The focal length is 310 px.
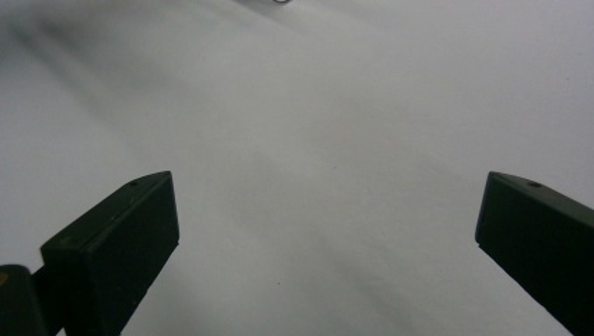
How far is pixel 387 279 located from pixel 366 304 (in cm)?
1.7

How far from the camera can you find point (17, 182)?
20.4cm

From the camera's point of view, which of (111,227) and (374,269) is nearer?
(111,227)

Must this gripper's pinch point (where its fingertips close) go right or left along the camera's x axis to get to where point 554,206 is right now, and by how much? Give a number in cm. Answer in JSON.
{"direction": "right", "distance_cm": 4.7}

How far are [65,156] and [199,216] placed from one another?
0.377 ft

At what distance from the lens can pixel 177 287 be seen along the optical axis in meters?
0.162

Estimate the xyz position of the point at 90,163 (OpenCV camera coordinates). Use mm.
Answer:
(-141, -3, 207)

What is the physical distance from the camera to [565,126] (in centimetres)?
18.9

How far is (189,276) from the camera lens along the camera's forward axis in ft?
0.539

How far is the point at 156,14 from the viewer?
0.935 feet

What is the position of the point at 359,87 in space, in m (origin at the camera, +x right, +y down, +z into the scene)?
(0.045, -0.058, 0.220)

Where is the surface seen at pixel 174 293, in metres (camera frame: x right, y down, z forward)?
(-0.065, 0.067, 0.161)

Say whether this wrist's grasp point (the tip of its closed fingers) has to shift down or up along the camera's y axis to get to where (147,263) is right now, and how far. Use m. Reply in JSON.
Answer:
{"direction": "down", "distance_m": 0.018}

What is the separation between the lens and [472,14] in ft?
0.814

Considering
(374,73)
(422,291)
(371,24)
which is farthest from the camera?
(371,24)

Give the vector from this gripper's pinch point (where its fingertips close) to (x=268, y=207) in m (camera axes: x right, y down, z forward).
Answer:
(-0.025, 0.017, 0.068)

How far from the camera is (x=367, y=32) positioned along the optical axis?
24.8 centimetres

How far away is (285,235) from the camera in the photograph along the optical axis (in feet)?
0.560

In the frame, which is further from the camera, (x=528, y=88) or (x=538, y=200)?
(x=528, y=88)

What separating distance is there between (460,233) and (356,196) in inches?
2.29

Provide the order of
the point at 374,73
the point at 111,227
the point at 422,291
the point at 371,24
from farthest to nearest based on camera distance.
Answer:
the point at 371,24 > the point at 374,73 > the point at 422,291 > the point at 111,227

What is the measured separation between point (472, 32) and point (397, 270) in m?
0.199

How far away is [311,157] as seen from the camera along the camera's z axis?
7.65 inches

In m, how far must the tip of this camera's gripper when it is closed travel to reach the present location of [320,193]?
0.070

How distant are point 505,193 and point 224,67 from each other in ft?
0.711

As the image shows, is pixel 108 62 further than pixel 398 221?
Yes

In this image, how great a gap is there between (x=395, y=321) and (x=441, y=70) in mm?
173
